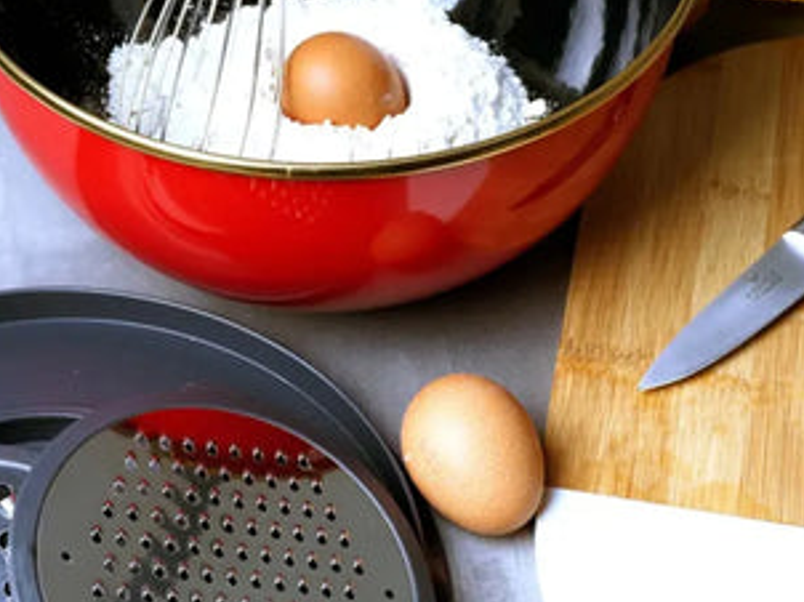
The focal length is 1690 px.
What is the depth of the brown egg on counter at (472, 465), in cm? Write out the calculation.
Edges: (472, 373), (472, 534)
Physical size ≈ 6.1 cm
Size in pixels = 534 - 373 = 161 px
Distance = focal length · physical size / size in pixels = 1690 · 6.1 / 161 = 64.0 cm
